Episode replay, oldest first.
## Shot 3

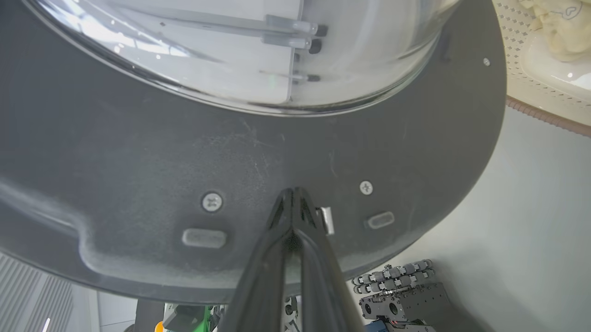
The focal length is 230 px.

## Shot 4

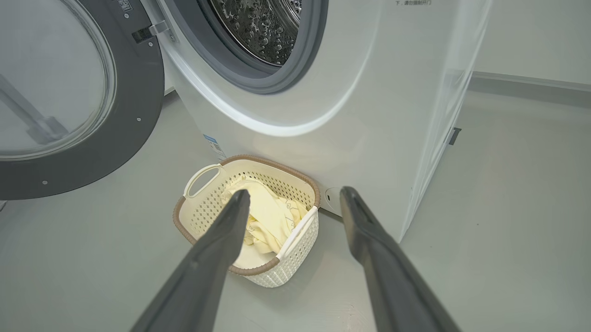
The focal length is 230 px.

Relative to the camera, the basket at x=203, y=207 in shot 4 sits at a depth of 527 millimeters.
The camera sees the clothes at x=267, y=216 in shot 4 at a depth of 453 millimeters.
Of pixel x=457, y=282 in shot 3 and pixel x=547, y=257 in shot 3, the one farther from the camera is pixel x=457, y=282 in shot 3.
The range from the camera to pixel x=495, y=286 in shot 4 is 382 millimeters.
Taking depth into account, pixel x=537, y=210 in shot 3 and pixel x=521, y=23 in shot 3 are 294 millimeters apart.
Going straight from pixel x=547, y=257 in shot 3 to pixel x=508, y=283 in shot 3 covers 82 millimeters.
